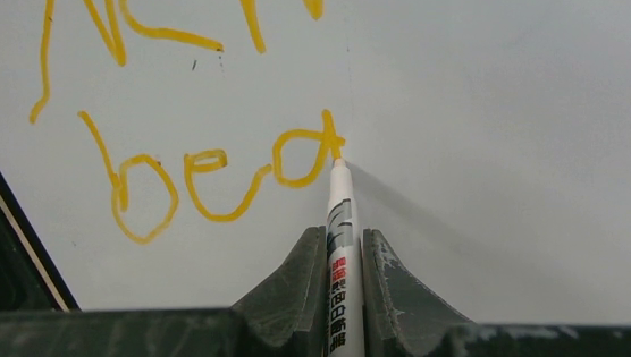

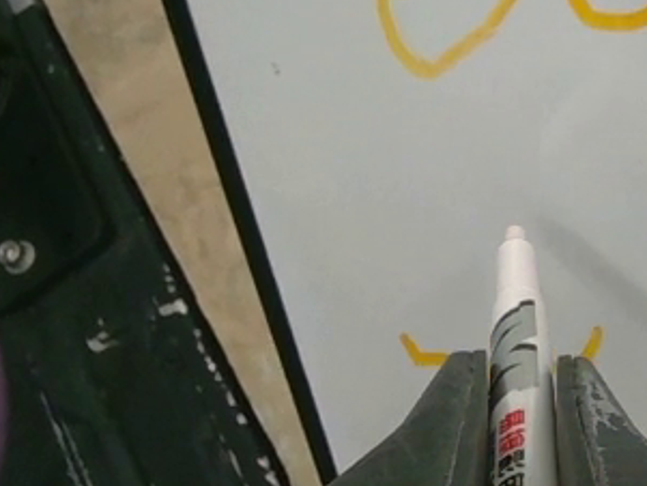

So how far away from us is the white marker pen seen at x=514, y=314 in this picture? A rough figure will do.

About 15 cm

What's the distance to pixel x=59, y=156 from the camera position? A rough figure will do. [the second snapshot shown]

About 40 cm

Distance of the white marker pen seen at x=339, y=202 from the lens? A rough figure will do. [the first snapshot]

About 16 cm

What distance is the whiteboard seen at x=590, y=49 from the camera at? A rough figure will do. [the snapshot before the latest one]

About 15 cm

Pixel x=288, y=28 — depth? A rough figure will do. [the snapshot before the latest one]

About 16 cm

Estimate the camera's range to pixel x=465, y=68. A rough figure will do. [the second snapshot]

About 20 cm

